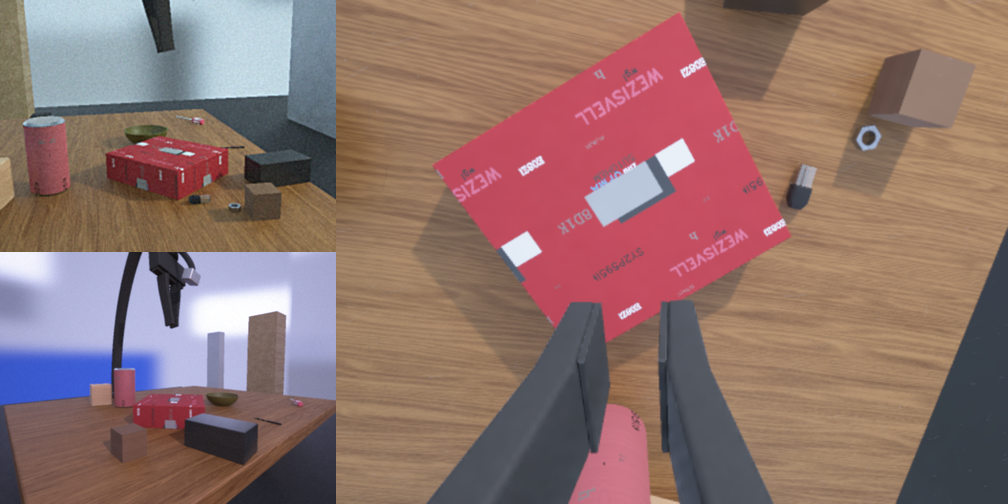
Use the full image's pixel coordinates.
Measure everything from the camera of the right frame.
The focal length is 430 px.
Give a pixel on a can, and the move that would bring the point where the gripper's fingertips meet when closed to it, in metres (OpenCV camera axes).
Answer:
[616,462], offset (-0.030, 0.124, 0.199)

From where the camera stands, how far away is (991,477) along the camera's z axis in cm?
127.4

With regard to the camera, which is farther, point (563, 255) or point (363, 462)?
point (363, 462)

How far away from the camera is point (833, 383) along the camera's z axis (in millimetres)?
378

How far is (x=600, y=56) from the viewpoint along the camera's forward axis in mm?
285

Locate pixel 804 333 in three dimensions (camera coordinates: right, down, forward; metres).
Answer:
(0.111, 0.067, 0.361)

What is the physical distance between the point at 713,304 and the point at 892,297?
152mm

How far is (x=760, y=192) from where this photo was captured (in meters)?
0.27

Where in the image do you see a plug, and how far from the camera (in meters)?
[801,187], 0.312 meters

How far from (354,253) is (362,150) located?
73 millimetres

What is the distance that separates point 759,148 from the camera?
31.3cm

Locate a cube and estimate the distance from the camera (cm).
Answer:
[920,89], 27.3 cm

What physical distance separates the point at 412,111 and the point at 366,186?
2.41 inches

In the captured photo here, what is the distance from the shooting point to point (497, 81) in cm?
28.3

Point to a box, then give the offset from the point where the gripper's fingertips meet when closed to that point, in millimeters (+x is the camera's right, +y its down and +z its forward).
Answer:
(620,186), offset (-23, -61, 166)

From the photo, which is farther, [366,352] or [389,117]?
[366,352]

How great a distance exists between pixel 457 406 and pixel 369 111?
22.7 cm

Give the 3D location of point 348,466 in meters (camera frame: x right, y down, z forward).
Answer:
(-0.264, 0.175, 0.353)

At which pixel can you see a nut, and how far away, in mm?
(871,139), 315 mm

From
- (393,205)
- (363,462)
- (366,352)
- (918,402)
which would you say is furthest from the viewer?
(918,402)

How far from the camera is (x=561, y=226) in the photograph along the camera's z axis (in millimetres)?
266

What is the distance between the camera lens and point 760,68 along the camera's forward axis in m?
0.30
